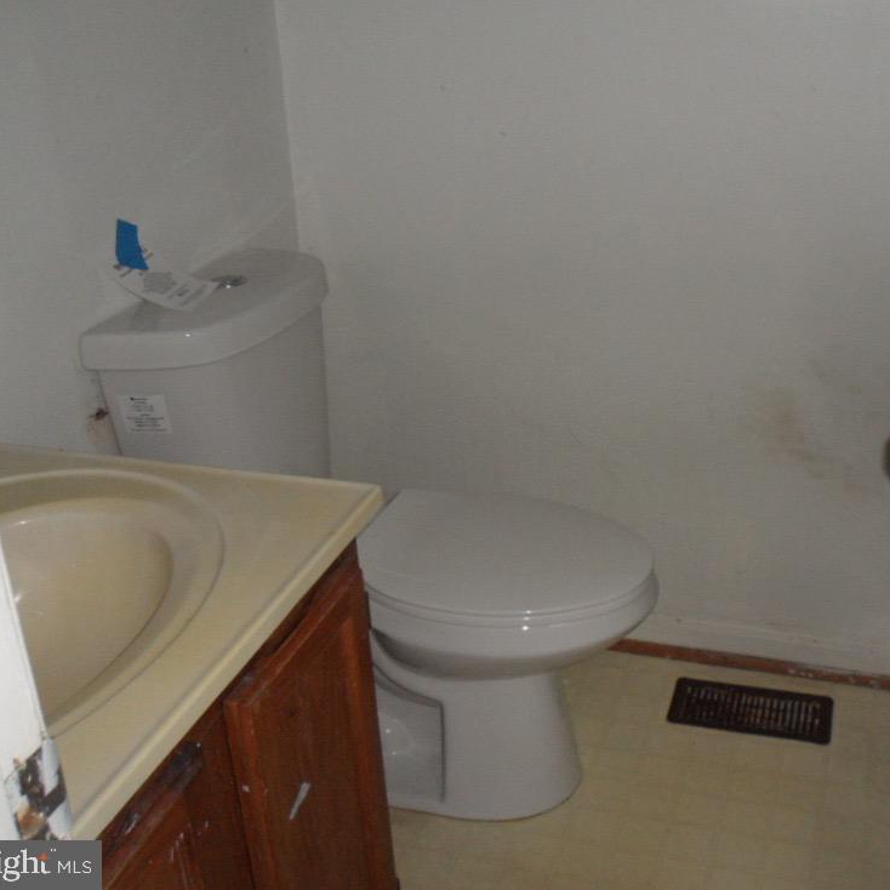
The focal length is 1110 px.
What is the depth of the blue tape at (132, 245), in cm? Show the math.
Edges: (132, 221), (132, 270)
True span ≈ 6.3 cm
Span in the image = 270 − 221 = 49 px
Depth = focal length × true span ÷ span in the image = 1110 × 6.3 ÷ 49 = 142.7 cm
